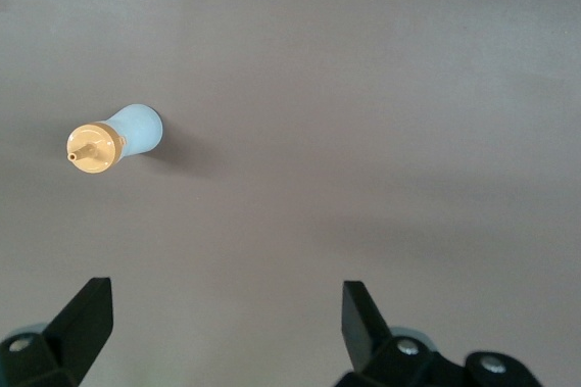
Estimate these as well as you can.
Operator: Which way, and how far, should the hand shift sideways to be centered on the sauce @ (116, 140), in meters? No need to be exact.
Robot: 0.14 meters left
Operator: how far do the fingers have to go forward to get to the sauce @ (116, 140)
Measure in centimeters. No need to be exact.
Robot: around 26 centimeters
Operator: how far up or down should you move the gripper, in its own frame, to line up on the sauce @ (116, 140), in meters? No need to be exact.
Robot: 0.04 meters up
